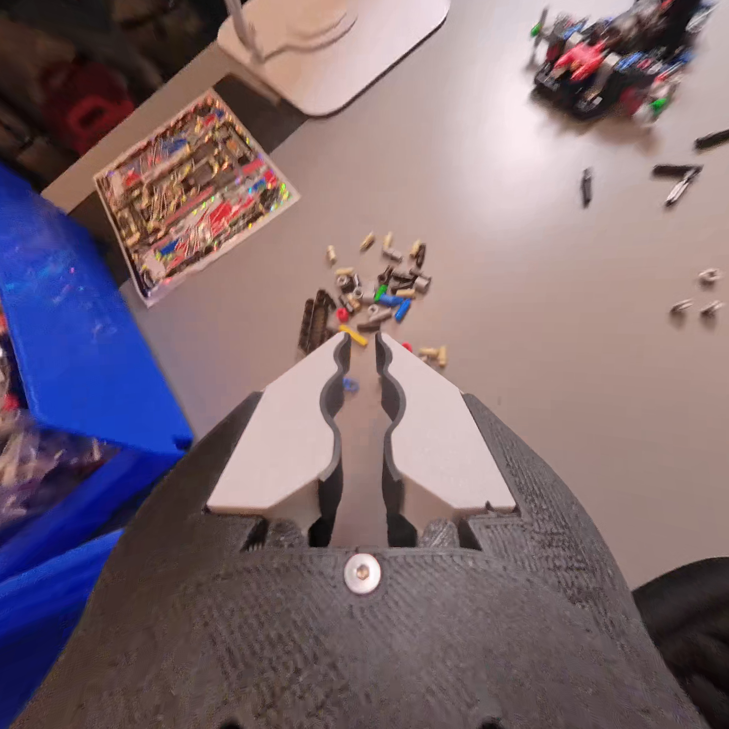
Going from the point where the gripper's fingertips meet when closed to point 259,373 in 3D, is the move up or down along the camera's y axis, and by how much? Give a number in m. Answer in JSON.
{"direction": "down", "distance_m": 0.021}

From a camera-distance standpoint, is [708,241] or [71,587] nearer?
[71,587]

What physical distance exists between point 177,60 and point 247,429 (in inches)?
92.99

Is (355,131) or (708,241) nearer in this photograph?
(708,241)

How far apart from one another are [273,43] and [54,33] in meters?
1.709

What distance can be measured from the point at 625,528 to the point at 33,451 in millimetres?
305

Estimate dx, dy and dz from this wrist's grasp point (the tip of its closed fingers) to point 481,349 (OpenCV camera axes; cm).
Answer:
(7.5, 0.5, 4.3)

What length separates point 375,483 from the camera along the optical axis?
7.41 inches

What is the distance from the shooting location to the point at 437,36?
27.6 centimetres

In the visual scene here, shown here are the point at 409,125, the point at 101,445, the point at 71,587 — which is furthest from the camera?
the point at 409,125

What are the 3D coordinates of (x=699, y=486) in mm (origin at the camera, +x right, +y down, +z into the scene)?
(168, 61, 153)

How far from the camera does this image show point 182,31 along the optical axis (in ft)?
5.311

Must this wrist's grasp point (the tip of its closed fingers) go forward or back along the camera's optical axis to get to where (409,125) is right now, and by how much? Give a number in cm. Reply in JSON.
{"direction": "forward", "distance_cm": 10.4}

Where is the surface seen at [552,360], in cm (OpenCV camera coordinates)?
(11.3, -0.3, 18.4)

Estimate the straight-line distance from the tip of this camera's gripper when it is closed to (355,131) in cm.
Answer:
22.2

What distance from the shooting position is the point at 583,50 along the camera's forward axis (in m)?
0.206

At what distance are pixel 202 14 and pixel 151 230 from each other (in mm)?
2111

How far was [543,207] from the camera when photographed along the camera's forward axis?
211 mm

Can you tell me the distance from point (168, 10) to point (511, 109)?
2464mm

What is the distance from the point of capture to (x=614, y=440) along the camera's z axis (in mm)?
166

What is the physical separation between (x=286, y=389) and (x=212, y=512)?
0.041 metres

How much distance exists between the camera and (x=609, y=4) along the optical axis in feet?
0.796

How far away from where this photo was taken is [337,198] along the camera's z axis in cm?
25.3

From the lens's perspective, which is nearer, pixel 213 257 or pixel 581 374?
pixel 581 374

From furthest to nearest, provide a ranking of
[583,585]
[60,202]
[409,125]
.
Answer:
[60,202] > [409,125] > [583,585]

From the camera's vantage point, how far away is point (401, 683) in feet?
0.130

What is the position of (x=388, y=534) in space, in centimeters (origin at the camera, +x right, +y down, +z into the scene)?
(1.4, 9.9, 17.9)
